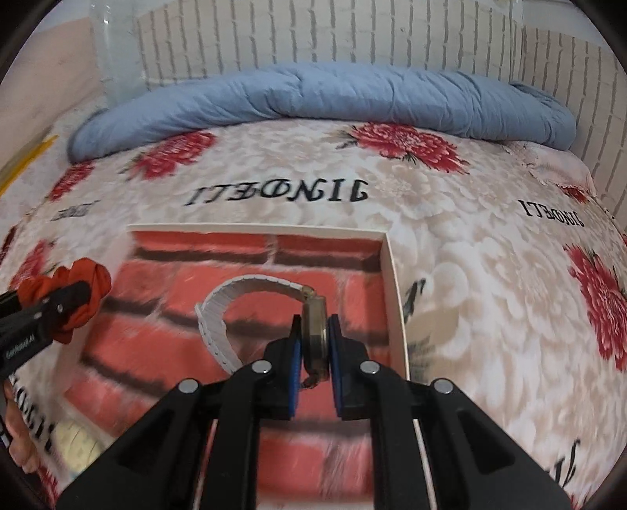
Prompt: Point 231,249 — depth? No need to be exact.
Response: About 26 cm.

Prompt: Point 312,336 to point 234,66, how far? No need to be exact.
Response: About 113 cm.

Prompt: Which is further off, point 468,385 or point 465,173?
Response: Point 465,173.

